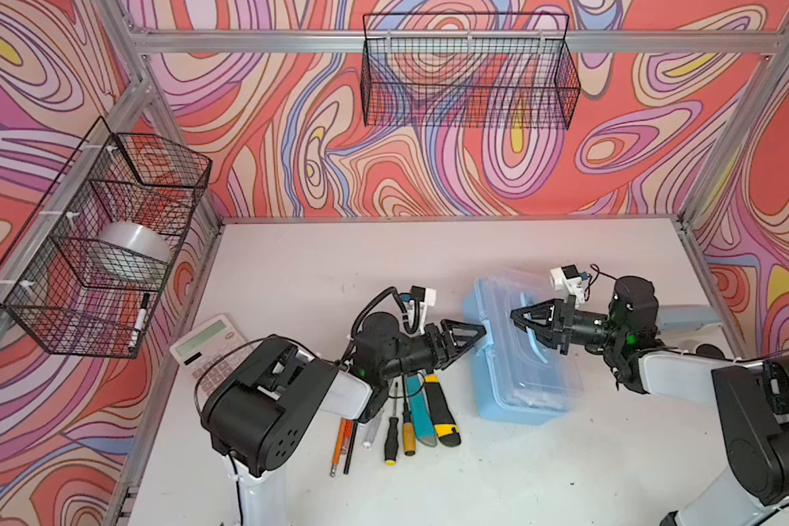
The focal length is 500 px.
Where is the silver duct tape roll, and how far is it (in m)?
(140, 253), 0.714 m
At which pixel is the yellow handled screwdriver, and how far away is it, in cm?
(409, 433), 87.4 cm
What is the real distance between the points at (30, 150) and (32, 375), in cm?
31.8
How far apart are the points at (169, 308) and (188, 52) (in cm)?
52.4
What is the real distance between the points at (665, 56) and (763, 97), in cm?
22.1
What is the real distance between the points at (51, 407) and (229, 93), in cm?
64.9
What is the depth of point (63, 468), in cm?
75.4
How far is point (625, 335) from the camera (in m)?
0.748
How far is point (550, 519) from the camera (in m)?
0.808
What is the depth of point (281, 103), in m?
1.044
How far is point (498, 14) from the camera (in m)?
0.923
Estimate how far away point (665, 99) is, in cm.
104.9
